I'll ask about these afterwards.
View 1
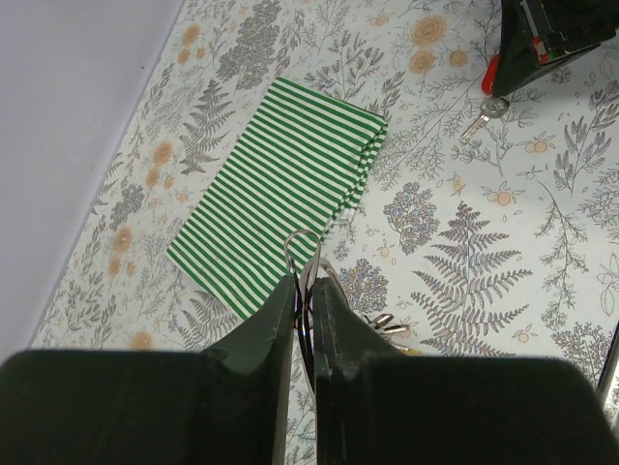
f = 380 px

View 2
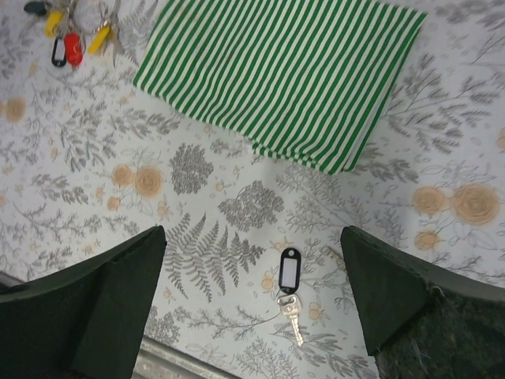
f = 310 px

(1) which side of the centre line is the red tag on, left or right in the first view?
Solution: right
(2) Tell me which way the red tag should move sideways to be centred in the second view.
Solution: right
